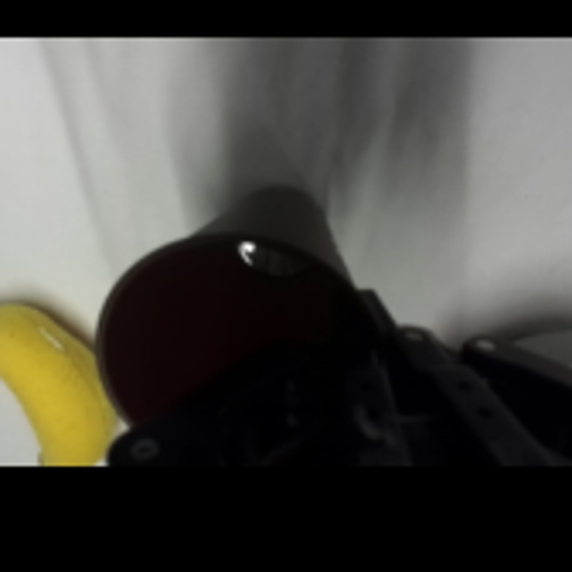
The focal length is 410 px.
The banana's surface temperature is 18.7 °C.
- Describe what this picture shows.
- A dark gripper is next to a dark, round-rimmed object like a cup, with part of a yellow banana at the left on a pale surface.
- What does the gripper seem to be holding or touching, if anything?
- Apparently a dark, cup-like object
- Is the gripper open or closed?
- It's too dark around the gripper's jaws to tell whether they are open or closed.
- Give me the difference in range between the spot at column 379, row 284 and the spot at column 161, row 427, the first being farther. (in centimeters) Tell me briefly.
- Roughly 17.4 centimeters farther from the camera.
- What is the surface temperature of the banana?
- 18.7 °C
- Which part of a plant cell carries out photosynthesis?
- Photosynthesis takes place in the chloroplasts.
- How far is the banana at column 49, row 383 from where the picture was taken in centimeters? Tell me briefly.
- The camera is 25.8 centimeters from the banana at column 49, row 383.
